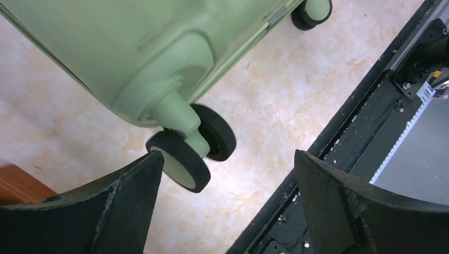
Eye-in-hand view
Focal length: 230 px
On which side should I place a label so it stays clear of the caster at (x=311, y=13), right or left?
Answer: left
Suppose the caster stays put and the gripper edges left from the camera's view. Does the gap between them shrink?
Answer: no
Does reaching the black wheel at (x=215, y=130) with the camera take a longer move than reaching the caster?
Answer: no
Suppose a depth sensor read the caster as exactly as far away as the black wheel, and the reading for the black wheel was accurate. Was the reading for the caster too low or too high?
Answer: too low
